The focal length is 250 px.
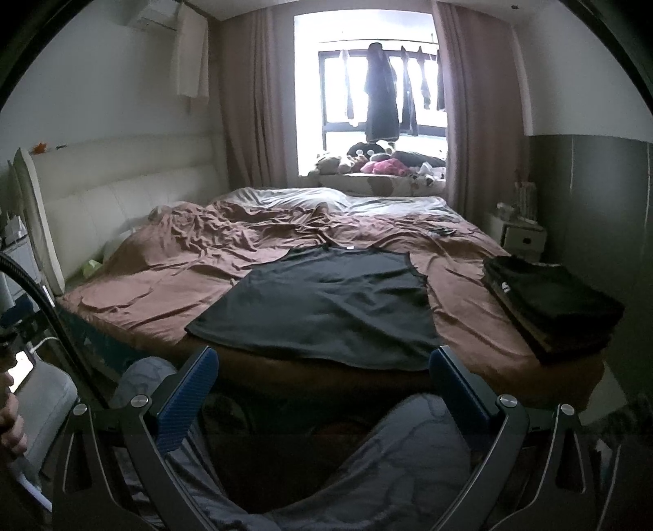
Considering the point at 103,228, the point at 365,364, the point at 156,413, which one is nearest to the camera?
the point at 156,413

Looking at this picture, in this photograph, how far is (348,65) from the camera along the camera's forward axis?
178.9cm

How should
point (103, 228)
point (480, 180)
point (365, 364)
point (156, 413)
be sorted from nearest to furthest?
point (156, 413) < point (365, 364) < point (103, 228) < point (480, 180)

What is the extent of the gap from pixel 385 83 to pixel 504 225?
158.9cm

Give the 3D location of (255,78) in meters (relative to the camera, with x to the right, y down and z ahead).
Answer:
(-0.527, -1.578, 1.517)

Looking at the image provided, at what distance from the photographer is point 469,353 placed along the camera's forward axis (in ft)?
1.255

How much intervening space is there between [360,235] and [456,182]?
1.148 m

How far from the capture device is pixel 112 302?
1.786 ft

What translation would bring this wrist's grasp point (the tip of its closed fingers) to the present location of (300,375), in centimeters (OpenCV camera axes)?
(-3.5, 10.6, 25.3)

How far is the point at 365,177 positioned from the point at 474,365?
176.9cm

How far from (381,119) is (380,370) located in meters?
2.244

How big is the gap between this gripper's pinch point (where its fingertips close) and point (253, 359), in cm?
29.7

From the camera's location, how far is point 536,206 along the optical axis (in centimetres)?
140.4

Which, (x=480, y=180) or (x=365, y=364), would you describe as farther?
(x=480, y=180)

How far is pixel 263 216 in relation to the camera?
1.224 metres

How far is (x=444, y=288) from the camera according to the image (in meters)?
0.575

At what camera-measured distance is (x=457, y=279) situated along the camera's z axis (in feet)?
2.013

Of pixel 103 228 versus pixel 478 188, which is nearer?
pixel 103 228

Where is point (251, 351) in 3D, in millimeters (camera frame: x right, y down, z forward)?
(-114, 110, 393)

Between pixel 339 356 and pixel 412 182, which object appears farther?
pixel 412 182

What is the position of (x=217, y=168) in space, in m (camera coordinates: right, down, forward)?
(-0.835, -0.890, 1.806)

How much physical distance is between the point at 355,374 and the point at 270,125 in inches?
74.61

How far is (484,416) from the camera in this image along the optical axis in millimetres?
72

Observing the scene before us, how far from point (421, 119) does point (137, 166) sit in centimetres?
239.5

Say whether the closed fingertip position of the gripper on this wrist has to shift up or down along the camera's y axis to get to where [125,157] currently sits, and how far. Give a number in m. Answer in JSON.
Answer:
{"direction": "up", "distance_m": 0.703}

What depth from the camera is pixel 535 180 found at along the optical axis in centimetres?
140.8

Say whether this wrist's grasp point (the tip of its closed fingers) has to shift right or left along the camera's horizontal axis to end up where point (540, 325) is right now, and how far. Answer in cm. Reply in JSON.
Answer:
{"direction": "right", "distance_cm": 39.6}
